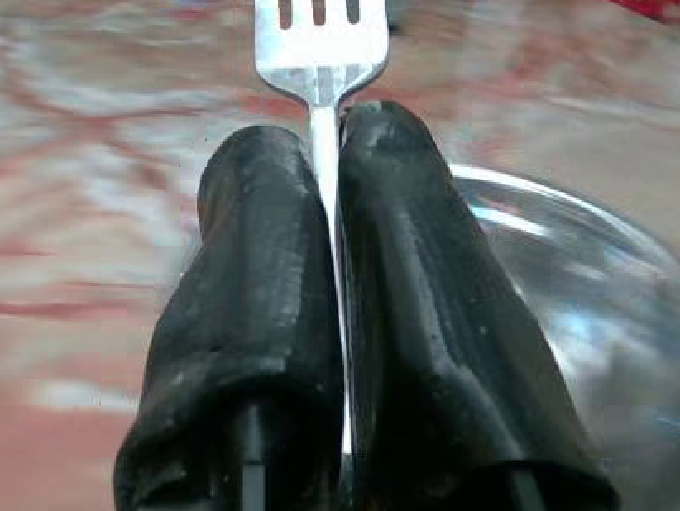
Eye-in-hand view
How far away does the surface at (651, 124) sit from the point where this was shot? 48.6 centimeters
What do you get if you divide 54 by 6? Dividing 54 by 6 gives 9.
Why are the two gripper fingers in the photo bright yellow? The gripper fingers aren't yellow; they are black.
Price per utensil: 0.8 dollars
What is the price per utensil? The price is 0.8 dollars per utensil.
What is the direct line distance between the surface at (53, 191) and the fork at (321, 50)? 27.5 centimeters
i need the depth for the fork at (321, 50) 11.7 centimeters
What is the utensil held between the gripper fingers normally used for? It is normally used for picking up and eating food.
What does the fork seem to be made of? It seems to be made of shiny metal.
